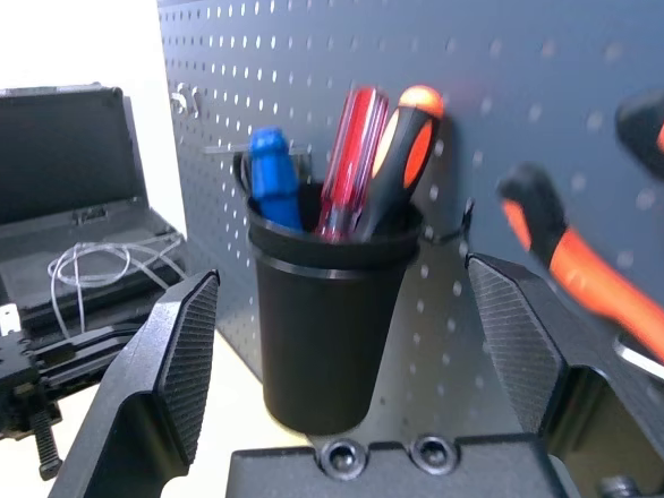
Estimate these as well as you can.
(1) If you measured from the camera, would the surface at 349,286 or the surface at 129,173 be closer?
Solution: the surface at 349,286
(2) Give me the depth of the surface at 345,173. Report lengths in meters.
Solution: ~0.227 metres
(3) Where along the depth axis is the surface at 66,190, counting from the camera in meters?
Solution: ~1.126 metres
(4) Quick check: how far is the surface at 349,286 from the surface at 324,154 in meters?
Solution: ~0.139 metres
